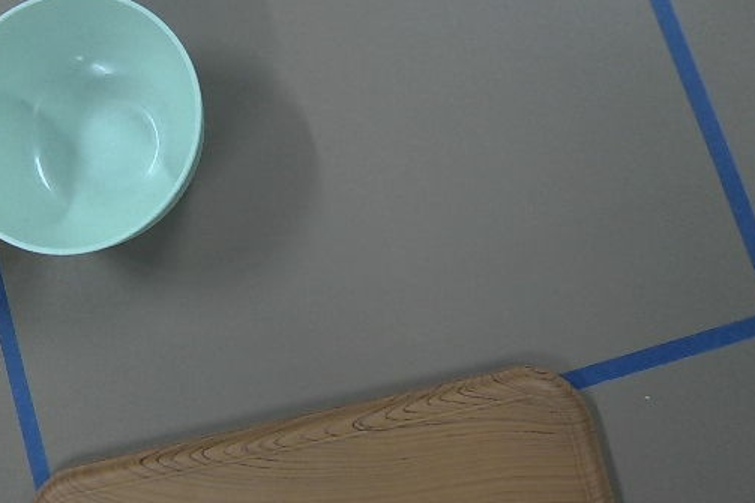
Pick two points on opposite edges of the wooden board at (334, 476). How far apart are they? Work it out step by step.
Actual size: about 28.7 cm
Edges: (53, 476), (610, 476)
Apparent size = 610 - 53 = 557 px
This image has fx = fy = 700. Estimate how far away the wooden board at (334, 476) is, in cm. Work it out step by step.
Distance = focal length * actual size / apparent size = 700 * 28.7 / 557 = 36.1 cm
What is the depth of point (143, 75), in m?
0.384
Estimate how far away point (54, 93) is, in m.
0.390
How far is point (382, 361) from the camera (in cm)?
37.2
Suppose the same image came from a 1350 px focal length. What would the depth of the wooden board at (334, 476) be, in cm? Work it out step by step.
Distance = focal length * actual size / apparent size = 1350 * 28.7 / 557 = 69.6 cm
